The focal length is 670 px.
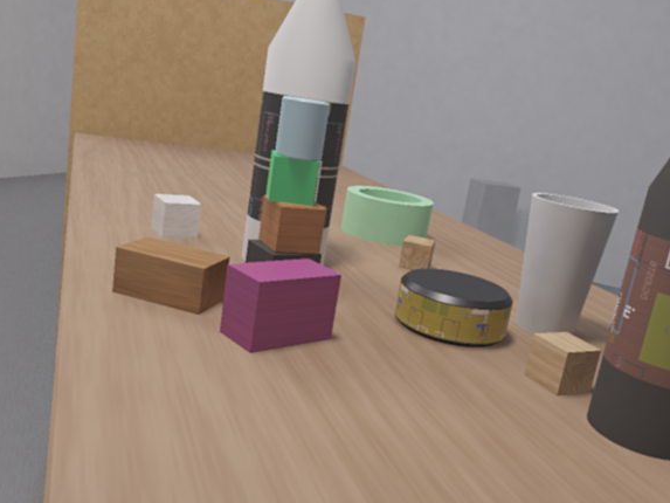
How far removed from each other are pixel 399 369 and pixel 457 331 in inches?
2.73

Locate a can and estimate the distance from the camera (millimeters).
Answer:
[453, 308], 470 millimeters

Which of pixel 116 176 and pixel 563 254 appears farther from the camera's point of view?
pixel 116 176

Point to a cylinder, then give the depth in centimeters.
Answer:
[302,129], 47.2 centimeters

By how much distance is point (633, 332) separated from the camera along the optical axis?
1.186 feet

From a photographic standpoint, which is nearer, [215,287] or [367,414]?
[367,414]

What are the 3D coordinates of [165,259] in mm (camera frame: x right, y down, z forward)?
(-115, 5, 458)

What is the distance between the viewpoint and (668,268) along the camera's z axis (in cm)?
34.5

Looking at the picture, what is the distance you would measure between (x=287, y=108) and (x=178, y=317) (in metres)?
0.163

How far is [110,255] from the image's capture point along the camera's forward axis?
0.558 metres

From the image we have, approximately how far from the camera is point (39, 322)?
2006 mm

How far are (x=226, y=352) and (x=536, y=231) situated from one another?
0.854 feet

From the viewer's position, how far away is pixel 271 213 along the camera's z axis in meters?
0.493

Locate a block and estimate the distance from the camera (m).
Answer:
(175, 216), 0.639 m

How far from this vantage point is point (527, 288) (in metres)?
0.533

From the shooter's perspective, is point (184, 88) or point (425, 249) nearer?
point (425, 249)

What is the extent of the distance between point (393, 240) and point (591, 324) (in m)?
0.248

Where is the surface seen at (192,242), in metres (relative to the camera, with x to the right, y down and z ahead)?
(-0.135, -0.008, 0.638)

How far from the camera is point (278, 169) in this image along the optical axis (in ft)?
1.575

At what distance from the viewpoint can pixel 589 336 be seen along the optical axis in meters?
0.551
